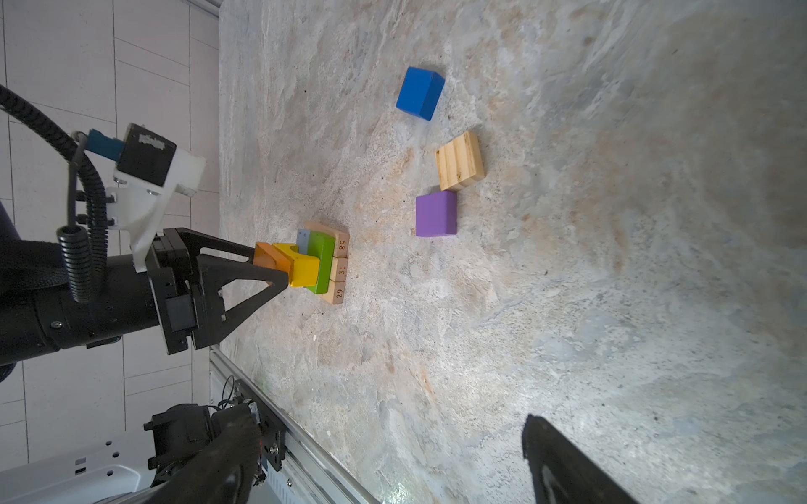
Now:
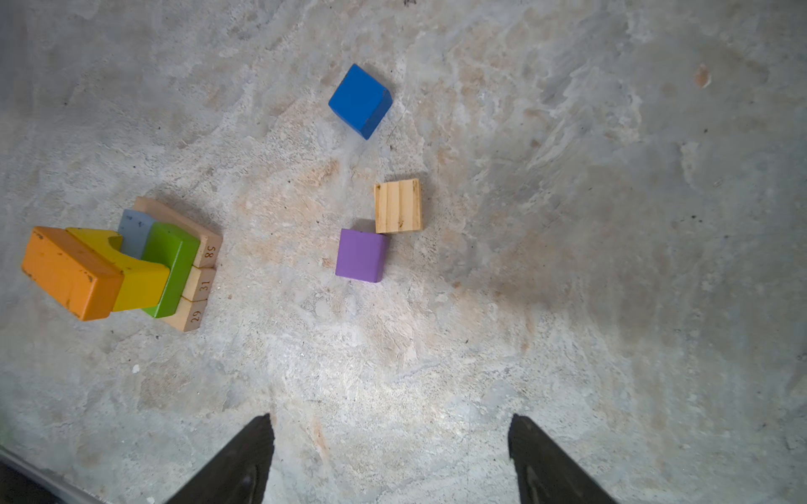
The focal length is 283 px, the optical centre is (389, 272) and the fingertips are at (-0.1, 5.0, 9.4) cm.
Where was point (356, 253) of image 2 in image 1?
[429, 212]
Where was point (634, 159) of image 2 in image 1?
out of view
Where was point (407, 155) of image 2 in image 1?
[462, 117]
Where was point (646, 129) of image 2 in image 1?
out of view
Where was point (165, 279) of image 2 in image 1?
[317, 265]
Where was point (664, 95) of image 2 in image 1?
out of view
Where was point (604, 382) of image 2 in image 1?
[759, 291]
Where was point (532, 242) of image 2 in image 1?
[605, 144]
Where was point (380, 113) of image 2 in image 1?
[435, 94]
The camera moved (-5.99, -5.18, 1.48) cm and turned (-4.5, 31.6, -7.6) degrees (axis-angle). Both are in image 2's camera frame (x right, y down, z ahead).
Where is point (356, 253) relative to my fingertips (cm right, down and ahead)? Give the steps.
In image 1: (429, 212)
Lens distortion: small
Without the rotation = (429, 212) rotated by (4.5, -31.6, 7.6) degrees = (276, 178)
Parallax in x = 276 - 356 = -80 px
Pixels from centre = 276 - 389 = -113 px
Depth = (focal length * move right - pixels from centre * move ahead) / parallax = (283 * (-5.99) - (-113) * 1.48) / (-80) = (-1695.17 - (-167.24)) / (-80) = -1527.93 / (-80) = 19.1 cm
Right of the camera = (x - centre x) * depth / focal length = (356 - 389) * 19.1 / 283 = -2.2 cm
Down from the camera = (y - centre y) * depth / focal length = (253 - 272) * 19.1 / 283 = -1.3 cm
Offset = (right, down, depth) - fingertips = (-2.2, -1.3, 19.1) - (-0.1, 5.0, 9.4) = (-2.1, -6.3, 9.7) cm
Would closing now pinch that exact spot? no
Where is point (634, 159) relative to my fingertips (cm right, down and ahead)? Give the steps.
In image 1: out of view, so can't triangulate
Estimated depth: about 16.3 cm
Right of the camera: about 14.2 cm
Down from the camera: about -6.1 cm
Offset = (right, down, depth) - fingertips = (14.2, -6.1, 16.3) - (-0.1, 5.0, 9.4) = (14.3, -11.1, 6.9) cm
Would closing now pinch that exact spot? no
